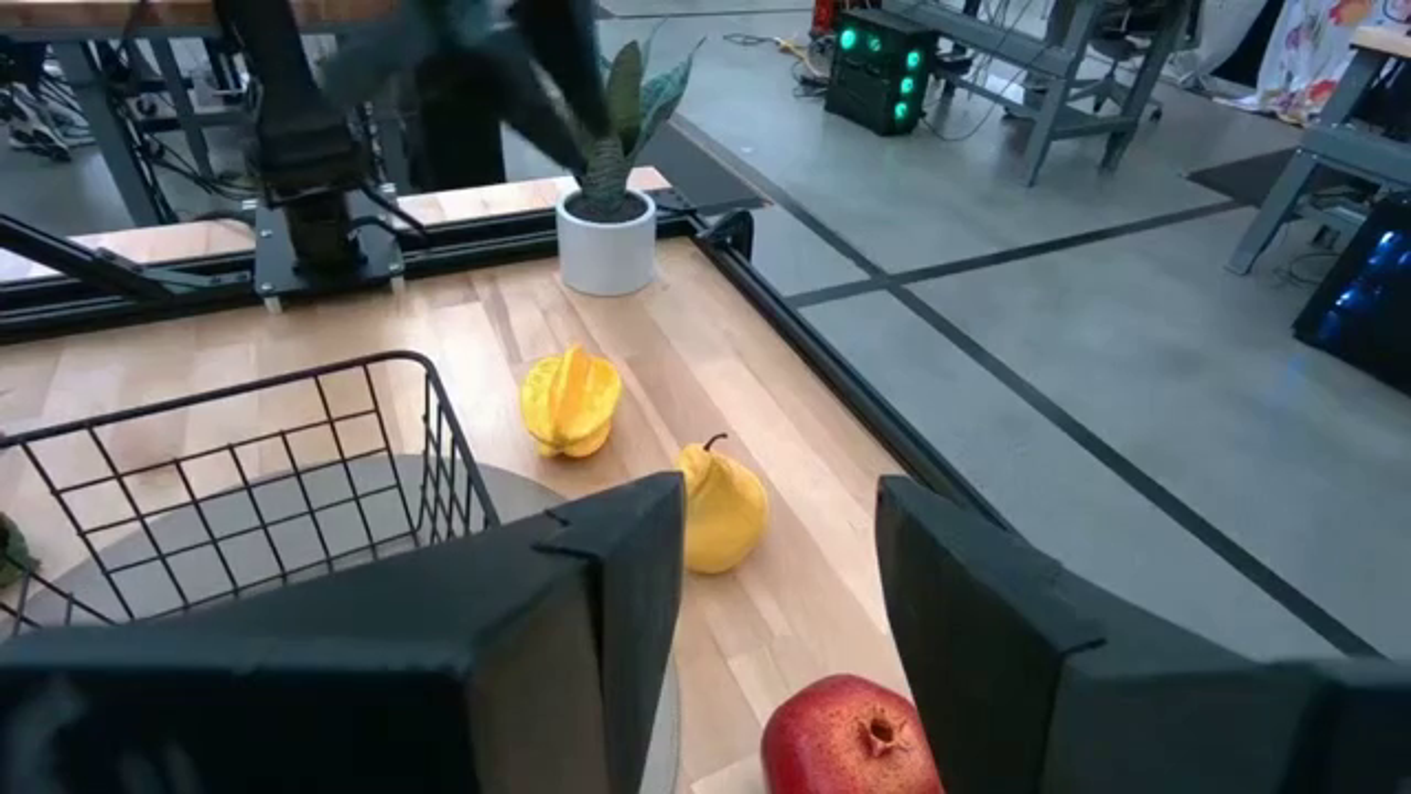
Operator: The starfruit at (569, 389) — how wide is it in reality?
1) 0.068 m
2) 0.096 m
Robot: 1
